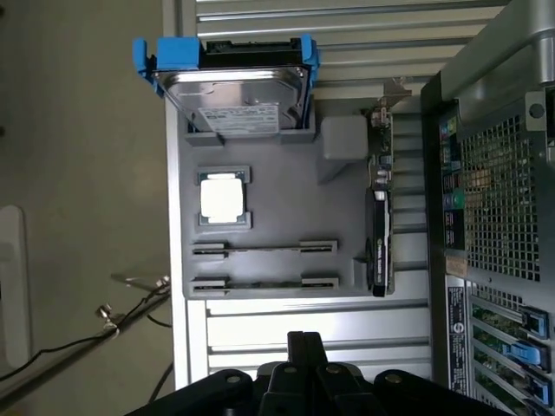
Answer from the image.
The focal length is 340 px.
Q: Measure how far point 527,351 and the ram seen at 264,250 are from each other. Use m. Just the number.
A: 0.222
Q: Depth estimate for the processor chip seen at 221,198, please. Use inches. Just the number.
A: 13.5
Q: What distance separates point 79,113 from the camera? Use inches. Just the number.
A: 49.6
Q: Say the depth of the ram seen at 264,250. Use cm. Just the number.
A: 34.7
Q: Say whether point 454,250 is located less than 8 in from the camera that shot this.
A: no
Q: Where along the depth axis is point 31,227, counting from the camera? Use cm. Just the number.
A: 124.4
